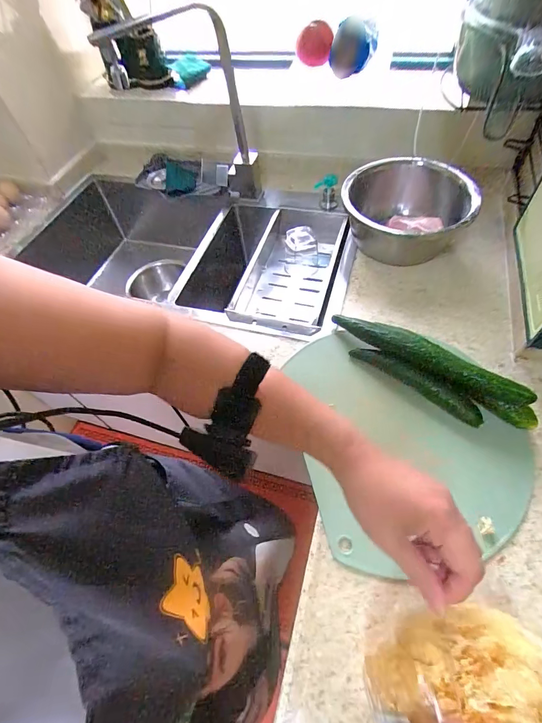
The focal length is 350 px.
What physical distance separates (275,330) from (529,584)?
452 millimetres

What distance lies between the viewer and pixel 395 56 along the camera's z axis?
2.321 ft

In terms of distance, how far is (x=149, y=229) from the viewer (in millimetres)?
1010

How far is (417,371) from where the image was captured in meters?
0.483

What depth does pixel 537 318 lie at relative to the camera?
47.4cm

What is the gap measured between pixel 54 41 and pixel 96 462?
4.151 feet

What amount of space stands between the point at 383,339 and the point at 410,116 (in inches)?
19.41

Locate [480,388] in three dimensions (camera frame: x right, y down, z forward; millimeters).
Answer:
(270, 35, 448)

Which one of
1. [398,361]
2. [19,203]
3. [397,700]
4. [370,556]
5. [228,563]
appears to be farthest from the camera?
[19,203]

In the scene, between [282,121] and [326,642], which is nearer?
[326,642]

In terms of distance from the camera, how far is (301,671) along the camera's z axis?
0.350 m

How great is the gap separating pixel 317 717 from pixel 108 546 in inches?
12.54

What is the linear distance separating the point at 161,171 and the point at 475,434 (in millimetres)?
858

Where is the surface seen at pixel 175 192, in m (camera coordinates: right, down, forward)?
(-0.232, -0.409, 0.839)

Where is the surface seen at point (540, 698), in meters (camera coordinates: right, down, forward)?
(0.184, 0.230, 0.237)

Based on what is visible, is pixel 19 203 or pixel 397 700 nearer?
pixel 397 700

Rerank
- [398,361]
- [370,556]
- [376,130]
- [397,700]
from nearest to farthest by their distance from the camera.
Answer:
[397,700] → [370,556] → [398,361] → [376,130]

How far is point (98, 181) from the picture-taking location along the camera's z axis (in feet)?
3.014

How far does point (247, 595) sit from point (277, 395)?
0.775 feet

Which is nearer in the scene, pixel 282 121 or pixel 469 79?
pixel 469 79

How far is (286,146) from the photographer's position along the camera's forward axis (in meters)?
0.793

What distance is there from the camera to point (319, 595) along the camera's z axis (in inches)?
15.15

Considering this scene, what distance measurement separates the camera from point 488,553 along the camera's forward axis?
1.288 ft
